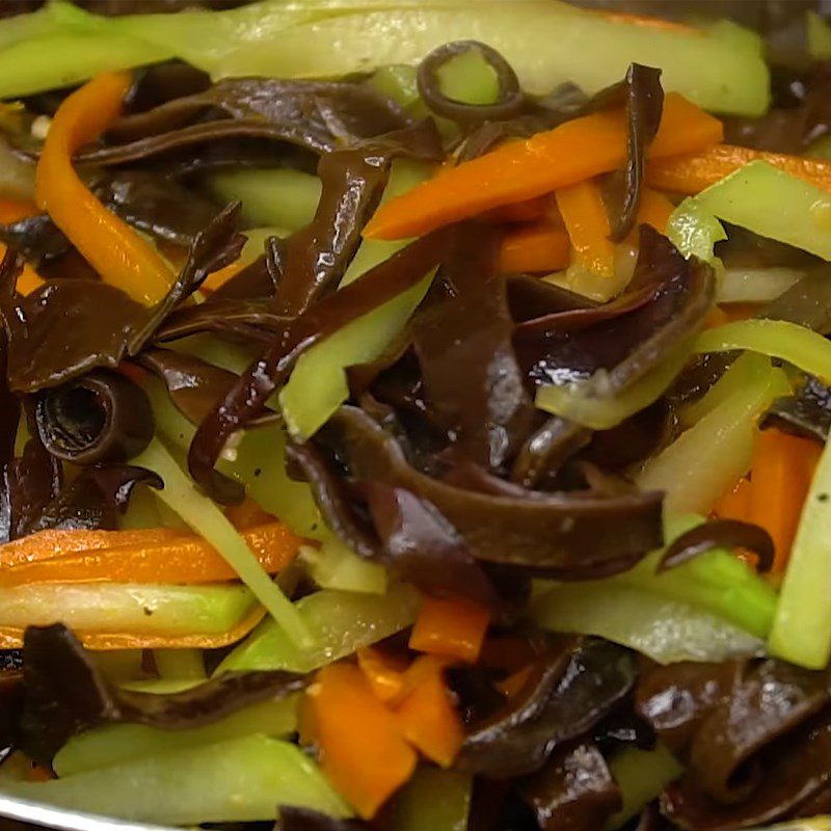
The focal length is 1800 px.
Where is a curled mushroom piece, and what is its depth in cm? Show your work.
Pixel: (95, 419)
Opposite edges: (35, 421), (152, 417)
Size in the image = sqrt((152 - 35)^2 + (421 - 417)^2) = 117 px
True size ≈ 1.8 cm
Distance = focal length * true size / size in the image = 1800 * 1.8 / 117 = 27.7 cm
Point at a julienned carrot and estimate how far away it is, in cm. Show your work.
Pixel: (539, 168)
Opposite edges: (368, 224), (717, 118)
Size in the image = sqrt((717 - 368)^2 + (224 - 118)^2) = 365 px
True size ≈ 5.6 cm
Distance = focal length * true size / size in the image = 1800 * 5.6 / 365 = 27.6 cm
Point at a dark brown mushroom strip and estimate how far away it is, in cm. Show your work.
Pixel: (513, 519)
Opposite edges: (326, 438), (653, 547)
Size in the image = sqrt((653 - 326)^2 + (547 - 438)^2) = 345 px
True size ≈ 4.6 cm
Distance = focal length * true size / size in the image = 1800 * 4.6 / 345 = 24.0 cm
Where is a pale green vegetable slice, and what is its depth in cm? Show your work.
Pixel: (171, 741)
Opposite edges: (53, 761), (296, 714)
Size in the image = sqrt((296 - 53)^2 + (761 - 714)^2) = 248 px
True size ≈ 3.4 cm
Distance = focal length * true size / size in the image = 1800 * 3.4 / 248 = 24.7 cm
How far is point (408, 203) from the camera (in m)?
0.27
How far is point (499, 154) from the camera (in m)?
0.28
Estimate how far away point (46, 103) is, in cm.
32.3
